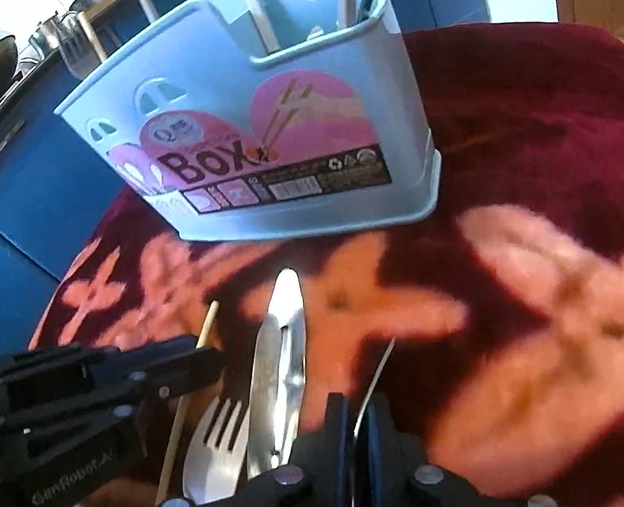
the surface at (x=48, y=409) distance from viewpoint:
3.7 in.
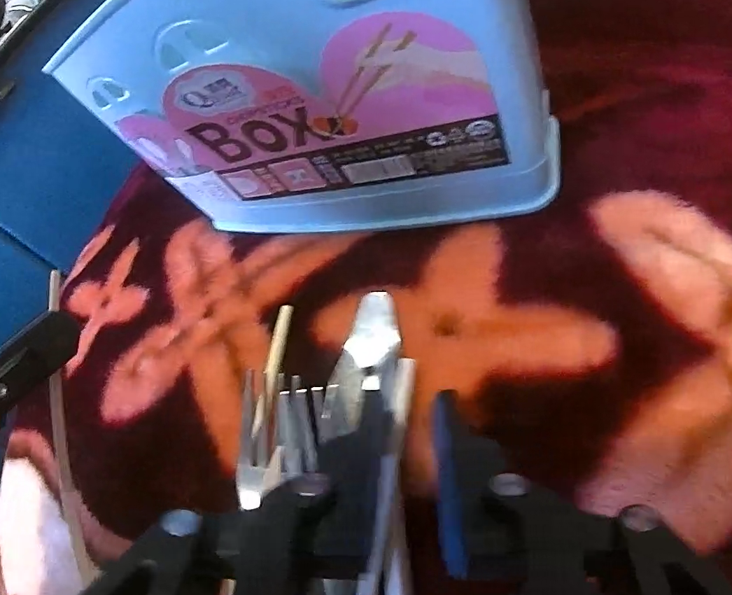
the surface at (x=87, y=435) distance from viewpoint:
7.8 in.
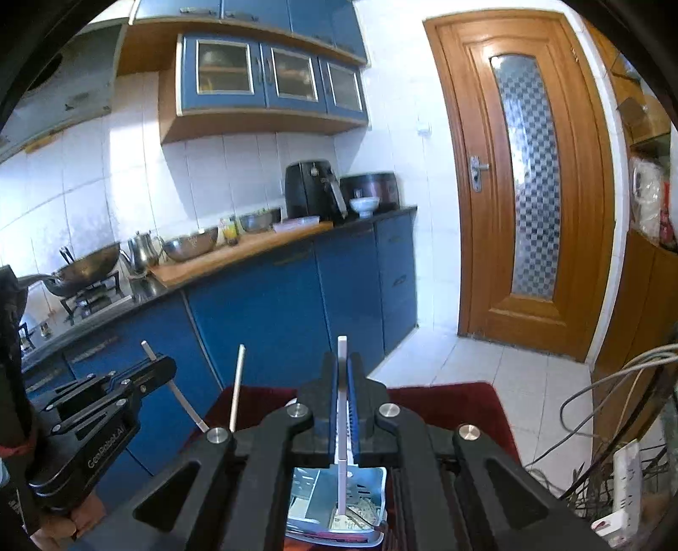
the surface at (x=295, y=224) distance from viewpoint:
35.0 in.
